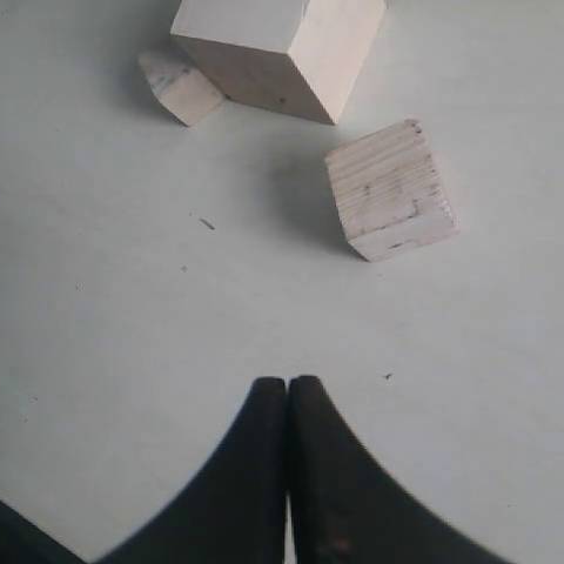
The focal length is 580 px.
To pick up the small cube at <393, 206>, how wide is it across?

5.0 cm

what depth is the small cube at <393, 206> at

27.9 cm

